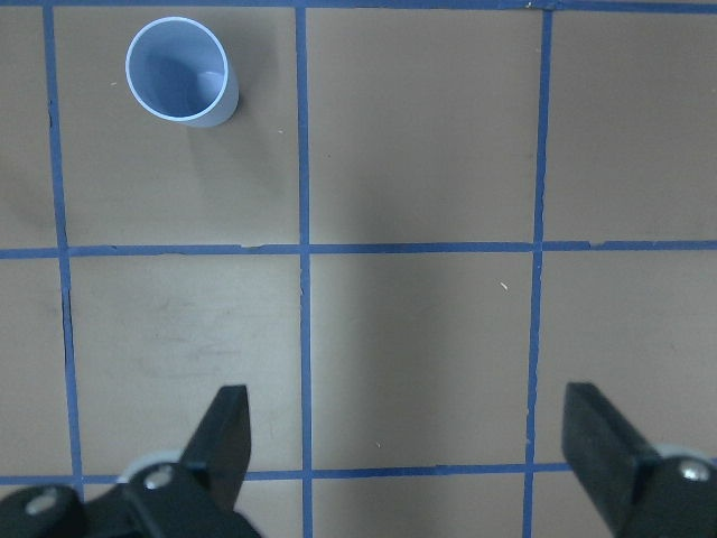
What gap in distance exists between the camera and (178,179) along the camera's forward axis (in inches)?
20.31

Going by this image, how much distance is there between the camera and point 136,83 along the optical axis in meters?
0.41

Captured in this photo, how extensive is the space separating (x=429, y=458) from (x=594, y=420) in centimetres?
46.6

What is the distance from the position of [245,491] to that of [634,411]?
0.42 metres

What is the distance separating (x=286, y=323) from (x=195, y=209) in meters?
0.14

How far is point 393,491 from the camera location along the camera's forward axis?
561 mm

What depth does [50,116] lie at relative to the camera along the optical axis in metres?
0.50

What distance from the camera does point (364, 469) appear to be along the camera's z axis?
0.56 m

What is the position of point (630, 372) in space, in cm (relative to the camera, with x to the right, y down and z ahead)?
(28.0, 11.3, 55.8)

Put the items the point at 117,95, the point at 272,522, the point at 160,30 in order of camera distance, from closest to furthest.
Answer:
the point at 160,30
the point at 117,95
the point at 272,522

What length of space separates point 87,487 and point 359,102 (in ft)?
1.59

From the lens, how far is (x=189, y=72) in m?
0.49

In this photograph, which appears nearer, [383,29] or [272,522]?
[383,29]

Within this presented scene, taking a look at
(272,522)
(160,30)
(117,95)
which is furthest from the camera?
(272,522)

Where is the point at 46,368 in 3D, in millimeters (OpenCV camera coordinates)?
(-326, 103, 530)

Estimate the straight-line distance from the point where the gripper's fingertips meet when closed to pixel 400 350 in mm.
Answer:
389

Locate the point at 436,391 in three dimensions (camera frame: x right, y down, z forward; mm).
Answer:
(72, 131, 551)

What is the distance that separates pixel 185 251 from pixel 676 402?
542 mm

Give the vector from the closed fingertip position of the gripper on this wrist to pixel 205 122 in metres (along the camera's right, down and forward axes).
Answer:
(-0.149, -0.161, 0.285)

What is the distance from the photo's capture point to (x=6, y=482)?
0.54 metres

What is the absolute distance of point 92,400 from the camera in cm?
53.6

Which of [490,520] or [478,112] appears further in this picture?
[490,520]

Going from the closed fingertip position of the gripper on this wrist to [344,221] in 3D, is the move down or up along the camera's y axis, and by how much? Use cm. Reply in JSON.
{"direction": "up", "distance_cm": 8.5}

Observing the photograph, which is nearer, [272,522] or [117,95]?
[117,95]

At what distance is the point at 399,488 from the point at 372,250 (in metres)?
0.26

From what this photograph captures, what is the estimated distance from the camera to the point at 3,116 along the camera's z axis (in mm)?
502

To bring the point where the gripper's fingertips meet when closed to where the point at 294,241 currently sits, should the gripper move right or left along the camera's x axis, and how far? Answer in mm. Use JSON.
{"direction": "left", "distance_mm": 85}
